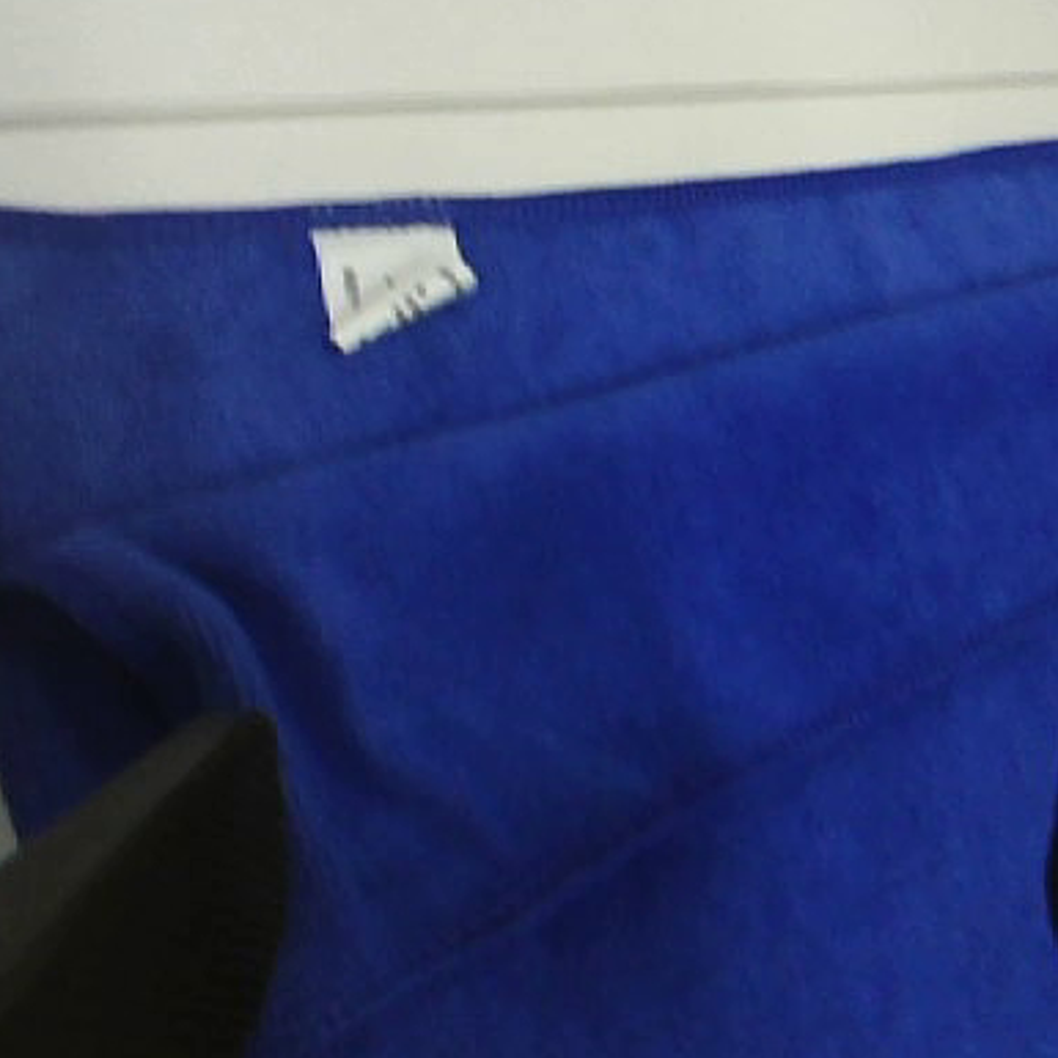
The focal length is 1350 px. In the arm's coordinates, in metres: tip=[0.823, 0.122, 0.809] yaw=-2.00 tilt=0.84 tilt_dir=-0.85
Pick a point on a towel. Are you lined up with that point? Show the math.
Towel: at (836, 674)
Where the gripper would land, going straight down: (399, 875)
Error right in the image ≈ 0.077 m
Error up in the image ≈ 0.038 m
Image right, in the arm's axes = (cos(yaw), sin(yaw)) = (cos(-2.00), sin(-2.00)) = (-0.416, -0.909)
Image up, in the arm's axes = (-sin(yaw), cos(yaw)) = (0.909, -0.416)
Move = error right × image right + error up × image up = 0.077 × (-0.416, -0.909) + 0.038 × (0.909, -0.416) = (0.003, -0.086) m
Target = tip + move = (0.823, 0.122) + (0.003, -0.086) = (0.826, 0.036) m
Distance to move = √(0.003² + (-0.086)²) = 0.086 m
Lined up (within 0.02 m)? 0.086 ≥ 0.02, so no
